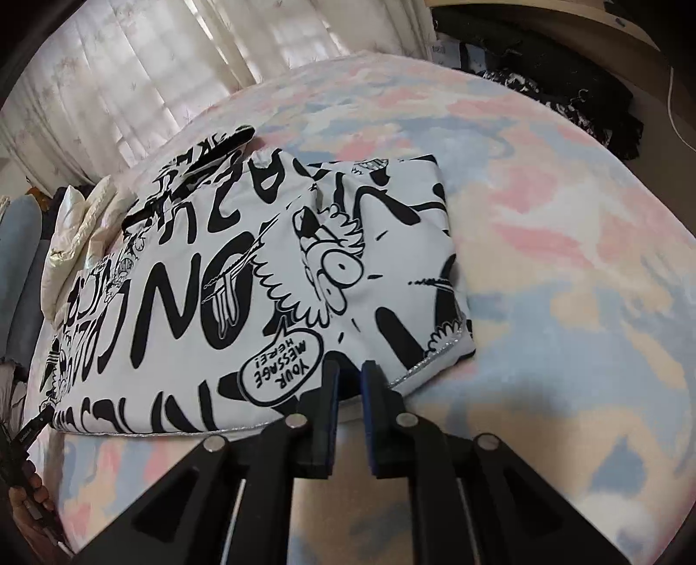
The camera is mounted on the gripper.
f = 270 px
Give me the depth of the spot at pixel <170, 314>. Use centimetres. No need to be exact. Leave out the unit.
19
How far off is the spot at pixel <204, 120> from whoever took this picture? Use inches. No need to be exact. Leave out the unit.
28
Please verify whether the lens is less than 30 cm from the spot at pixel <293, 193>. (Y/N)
Y
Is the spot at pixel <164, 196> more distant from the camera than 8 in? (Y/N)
Y
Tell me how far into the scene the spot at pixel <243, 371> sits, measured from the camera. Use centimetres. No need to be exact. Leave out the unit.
15
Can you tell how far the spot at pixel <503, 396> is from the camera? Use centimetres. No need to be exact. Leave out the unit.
11
